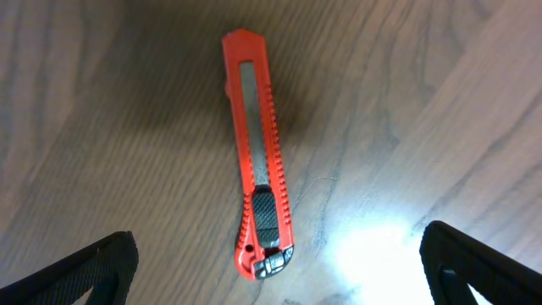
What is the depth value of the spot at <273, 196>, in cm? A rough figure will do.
Looks like 16 cm.
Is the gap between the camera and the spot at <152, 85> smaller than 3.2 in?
nope
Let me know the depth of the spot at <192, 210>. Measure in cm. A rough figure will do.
18 cm.
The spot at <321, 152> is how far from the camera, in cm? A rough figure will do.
I'd estimate 17 cm.
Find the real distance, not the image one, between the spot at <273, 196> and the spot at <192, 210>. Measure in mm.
Best guess: 55 mm.
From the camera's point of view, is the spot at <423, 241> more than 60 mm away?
yep
